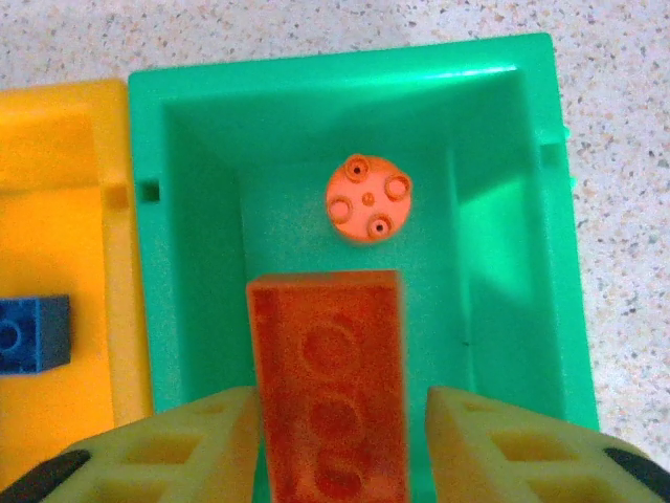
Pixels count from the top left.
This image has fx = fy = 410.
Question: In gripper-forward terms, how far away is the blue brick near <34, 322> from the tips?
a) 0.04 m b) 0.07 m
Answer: b

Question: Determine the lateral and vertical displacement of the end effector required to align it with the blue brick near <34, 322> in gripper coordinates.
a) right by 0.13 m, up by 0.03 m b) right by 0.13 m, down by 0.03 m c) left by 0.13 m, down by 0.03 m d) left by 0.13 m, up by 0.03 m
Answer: c

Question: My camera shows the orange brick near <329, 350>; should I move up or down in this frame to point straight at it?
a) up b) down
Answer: a

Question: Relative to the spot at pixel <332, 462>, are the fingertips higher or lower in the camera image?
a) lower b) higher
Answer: b

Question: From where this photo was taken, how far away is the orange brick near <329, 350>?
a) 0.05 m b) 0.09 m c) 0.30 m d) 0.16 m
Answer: b

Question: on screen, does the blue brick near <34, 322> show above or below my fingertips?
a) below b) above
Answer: b

